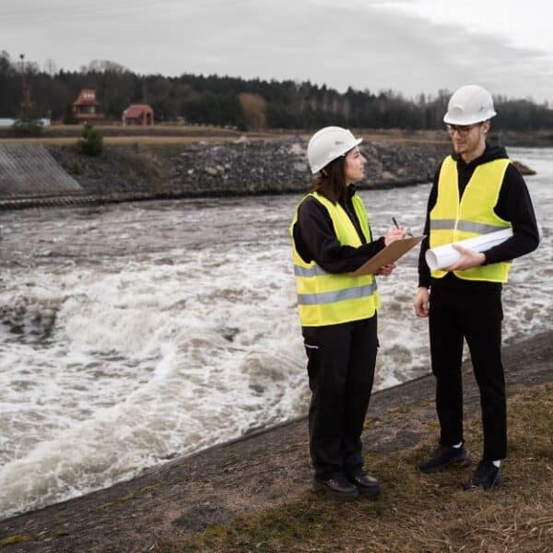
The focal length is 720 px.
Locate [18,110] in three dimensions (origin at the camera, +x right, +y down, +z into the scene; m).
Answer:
(-22.64, -14.62, 62.88)

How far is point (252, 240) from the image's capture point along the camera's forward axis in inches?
859

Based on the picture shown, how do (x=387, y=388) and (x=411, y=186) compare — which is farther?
(x=411, y=186)

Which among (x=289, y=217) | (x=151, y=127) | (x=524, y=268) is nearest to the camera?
(x=524, y=268)

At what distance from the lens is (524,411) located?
18.3 feet

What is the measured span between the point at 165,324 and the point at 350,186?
775cm

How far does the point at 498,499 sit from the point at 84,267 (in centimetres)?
1405

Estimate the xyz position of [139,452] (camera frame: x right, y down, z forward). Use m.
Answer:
(-1.34, 1.71, 6.98)

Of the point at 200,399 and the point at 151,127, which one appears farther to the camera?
the point at 151,127

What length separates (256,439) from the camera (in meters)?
6.64

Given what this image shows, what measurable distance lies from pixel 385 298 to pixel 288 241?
8.67 metres

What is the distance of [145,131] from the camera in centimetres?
5734

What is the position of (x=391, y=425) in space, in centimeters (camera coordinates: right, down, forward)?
(92, 120, 575)

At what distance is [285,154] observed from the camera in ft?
162

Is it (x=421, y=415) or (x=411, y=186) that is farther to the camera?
(x=411, y=186)

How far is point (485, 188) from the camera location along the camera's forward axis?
12.8ft

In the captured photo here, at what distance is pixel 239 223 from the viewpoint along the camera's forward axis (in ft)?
87.7

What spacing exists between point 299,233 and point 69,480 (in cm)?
373

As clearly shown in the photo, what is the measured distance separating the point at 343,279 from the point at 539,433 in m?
2.13

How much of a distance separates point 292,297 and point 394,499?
9.16 metres

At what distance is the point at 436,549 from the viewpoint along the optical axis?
3.56 m

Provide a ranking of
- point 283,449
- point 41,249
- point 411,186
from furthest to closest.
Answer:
point 411,186 > point 41,249 > point 283,449

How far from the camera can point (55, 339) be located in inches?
444
